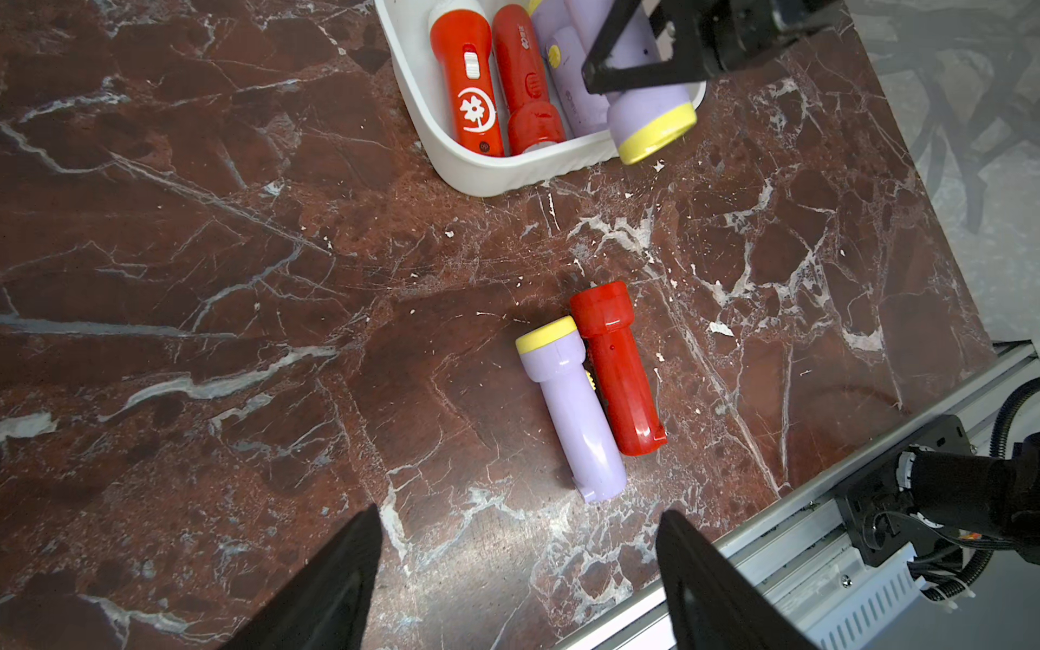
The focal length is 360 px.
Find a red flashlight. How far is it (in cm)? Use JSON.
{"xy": [601, 307], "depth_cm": 26.7}
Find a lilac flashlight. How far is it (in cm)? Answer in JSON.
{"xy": [550, 348], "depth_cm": 24.6}
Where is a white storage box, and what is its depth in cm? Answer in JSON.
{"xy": [478, 174], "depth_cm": 24.7}
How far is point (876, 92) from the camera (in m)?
0.49
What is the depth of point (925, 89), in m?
0.51
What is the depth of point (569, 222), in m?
0.32
